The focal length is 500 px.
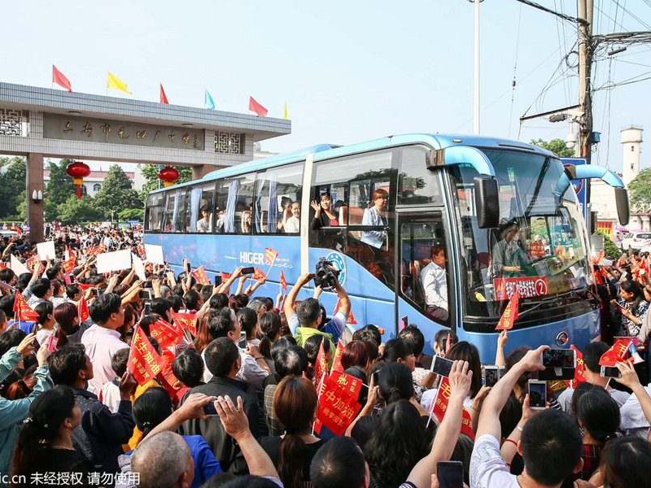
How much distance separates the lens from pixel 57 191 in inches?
2672

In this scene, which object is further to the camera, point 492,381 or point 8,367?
point 8,367

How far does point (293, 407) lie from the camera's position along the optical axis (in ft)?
8.08

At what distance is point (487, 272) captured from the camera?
5.55m

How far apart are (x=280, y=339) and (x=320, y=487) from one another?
89.0 inches

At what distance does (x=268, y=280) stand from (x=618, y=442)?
7599 mm

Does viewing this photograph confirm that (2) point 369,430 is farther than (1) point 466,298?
No

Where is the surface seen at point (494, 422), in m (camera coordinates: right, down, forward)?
(0.77, 0.81, 2.29)

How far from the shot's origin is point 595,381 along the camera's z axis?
12.3 ft

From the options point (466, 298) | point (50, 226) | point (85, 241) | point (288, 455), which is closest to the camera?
point (288, 455)

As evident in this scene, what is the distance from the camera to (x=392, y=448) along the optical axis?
2.33 metres

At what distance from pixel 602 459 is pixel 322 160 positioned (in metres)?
6.52

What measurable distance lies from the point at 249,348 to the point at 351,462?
7.84 feet

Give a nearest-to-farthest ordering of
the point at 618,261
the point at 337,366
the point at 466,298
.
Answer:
the point at 337,366 < the point at 466,298 < the point at 618,261

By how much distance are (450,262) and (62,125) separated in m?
17.2

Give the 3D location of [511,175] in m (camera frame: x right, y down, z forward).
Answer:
(2.26, -0.83, 6.10)

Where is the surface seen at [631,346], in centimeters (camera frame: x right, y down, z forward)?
(241, 81, 396)

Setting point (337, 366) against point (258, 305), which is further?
point (258, 305)

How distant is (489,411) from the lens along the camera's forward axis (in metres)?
2.33

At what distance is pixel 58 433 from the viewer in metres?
2.53

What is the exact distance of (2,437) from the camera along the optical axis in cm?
288

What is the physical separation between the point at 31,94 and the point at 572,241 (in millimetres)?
17260

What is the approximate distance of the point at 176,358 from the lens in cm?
337
